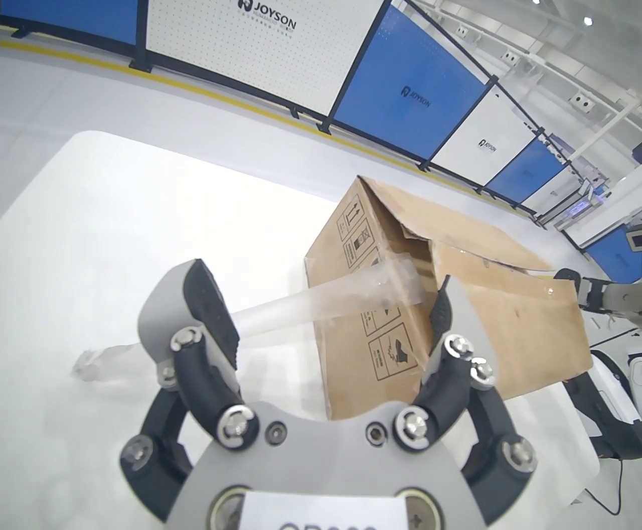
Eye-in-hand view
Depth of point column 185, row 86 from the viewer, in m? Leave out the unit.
1.600
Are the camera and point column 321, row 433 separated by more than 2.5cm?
yes
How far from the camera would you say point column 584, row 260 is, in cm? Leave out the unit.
514.9
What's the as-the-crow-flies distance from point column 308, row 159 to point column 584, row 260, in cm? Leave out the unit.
697.5
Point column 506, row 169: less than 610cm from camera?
yes
